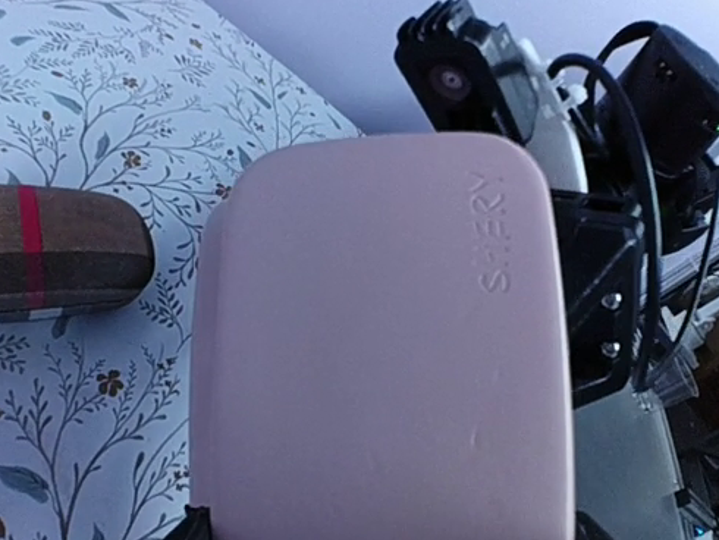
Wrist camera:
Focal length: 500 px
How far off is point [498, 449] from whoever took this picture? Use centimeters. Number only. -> 8.3
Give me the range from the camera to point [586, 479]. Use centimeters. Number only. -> 46.3
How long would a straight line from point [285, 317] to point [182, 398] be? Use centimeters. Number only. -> 17.7
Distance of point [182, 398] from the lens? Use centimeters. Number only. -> 24.3
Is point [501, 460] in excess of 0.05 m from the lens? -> yes
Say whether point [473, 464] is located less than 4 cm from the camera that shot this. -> no
